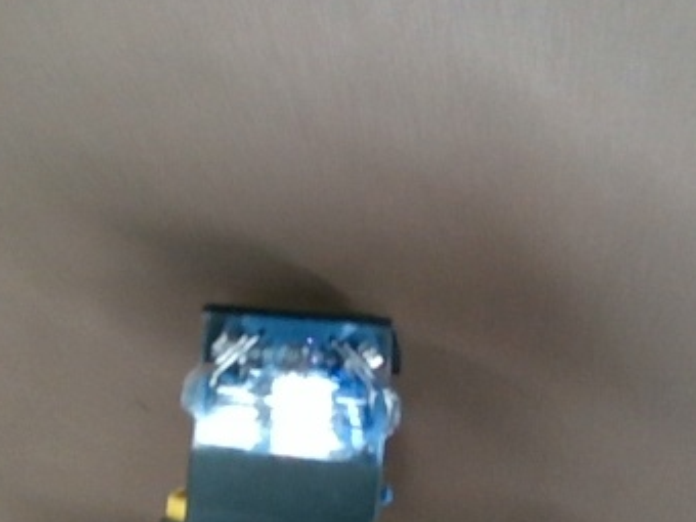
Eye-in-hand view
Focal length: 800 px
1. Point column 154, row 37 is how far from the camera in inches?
The depth is 6.0 inches.
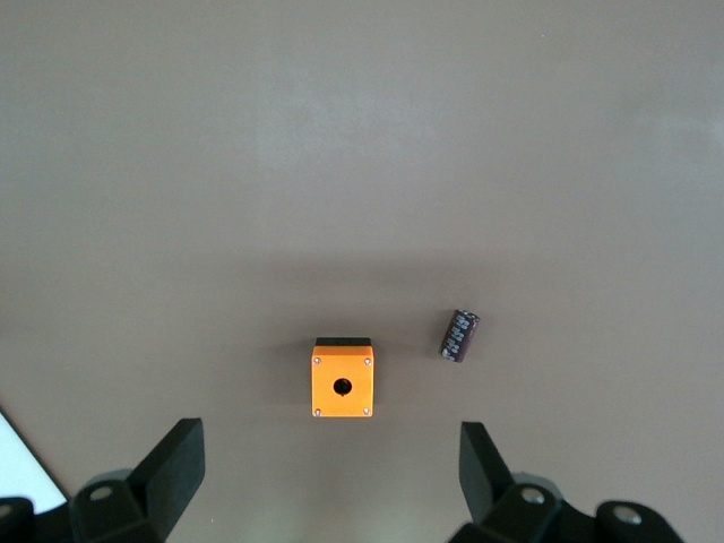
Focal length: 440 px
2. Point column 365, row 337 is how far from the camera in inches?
The depth is 22.3 inches.
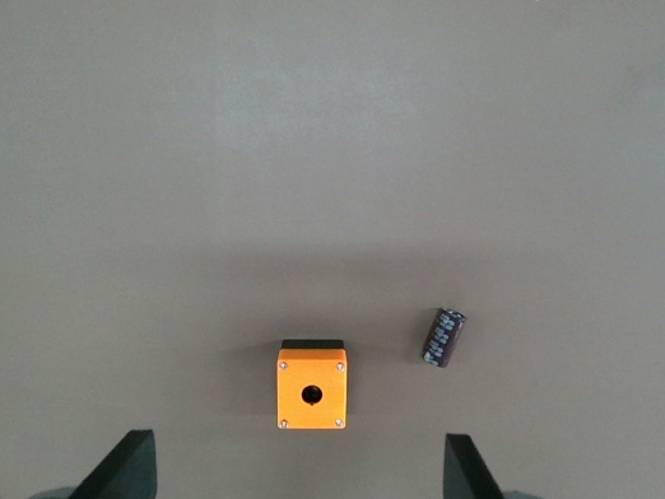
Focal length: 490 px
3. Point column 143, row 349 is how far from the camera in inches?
The depth is 22.1 inches.
